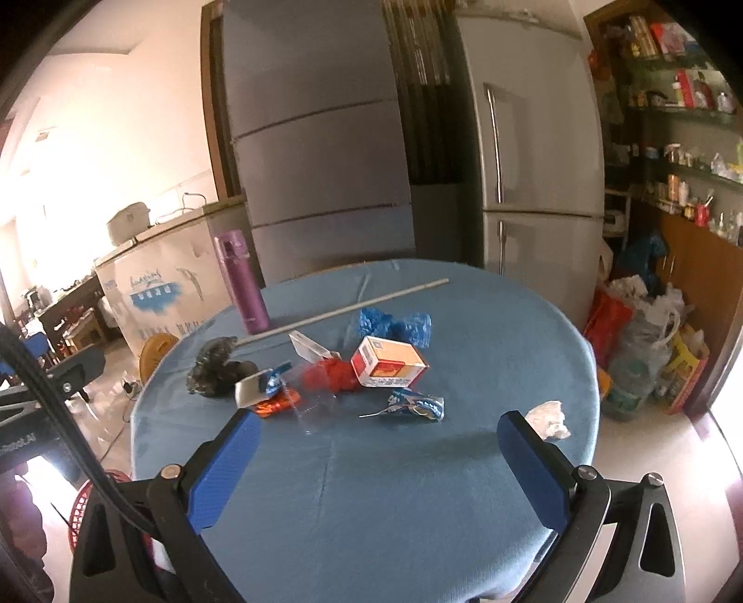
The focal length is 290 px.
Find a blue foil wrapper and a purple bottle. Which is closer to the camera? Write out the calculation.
Blue foil wrapper: at (413, 329), depth: about 41.9 cm
Purple bottle: at (231, 246), depth: about 48.0 cm
Comparison: 41.9 < 48.0
Closer to the camera: blue foil wrapper
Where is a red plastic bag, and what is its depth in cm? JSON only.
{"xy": [609, 315], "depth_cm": 85.2}
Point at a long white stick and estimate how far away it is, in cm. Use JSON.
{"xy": [442, 281], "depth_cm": 66.5}
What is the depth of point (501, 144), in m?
0.69
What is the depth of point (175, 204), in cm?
150.2
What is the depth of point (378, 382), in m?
0.35
